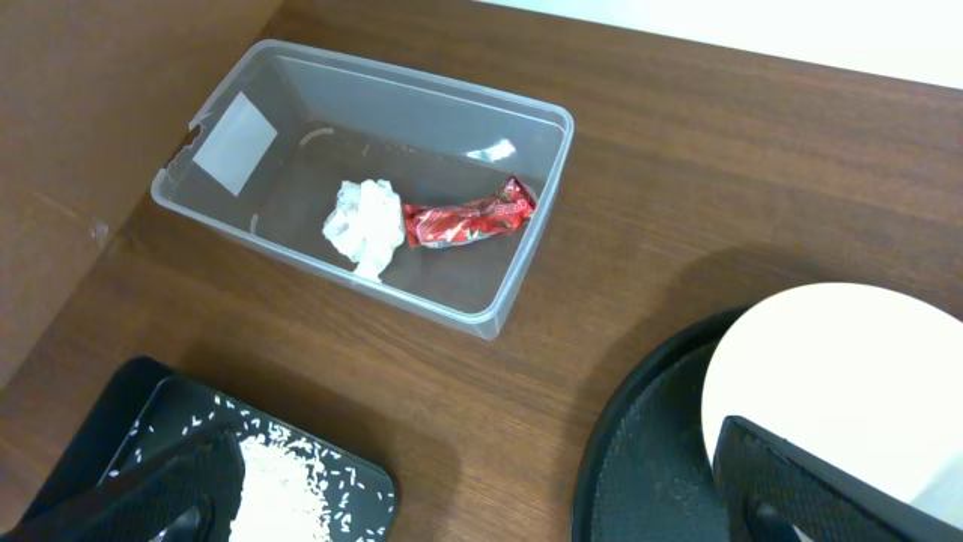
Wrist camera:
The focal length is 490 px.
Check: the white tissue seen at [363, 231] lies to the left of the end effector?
Yes.

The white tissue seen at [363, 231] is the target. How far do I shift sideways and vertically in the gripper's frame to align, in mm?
Left: 106 mm, then down: 85 mm.

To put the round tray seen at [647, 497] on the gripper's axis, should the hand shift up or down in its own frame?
Down.

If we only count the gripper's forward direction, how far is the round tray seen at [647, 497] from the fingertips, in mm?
175 mm.

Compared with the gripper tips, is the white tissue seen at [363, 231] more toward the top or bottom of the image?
Top.

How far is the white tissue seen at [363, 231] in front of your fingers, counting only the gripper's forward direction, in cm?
33.3 cm.

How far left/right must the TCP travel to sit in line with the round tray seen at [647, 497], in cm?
Right: 12.0 cm.

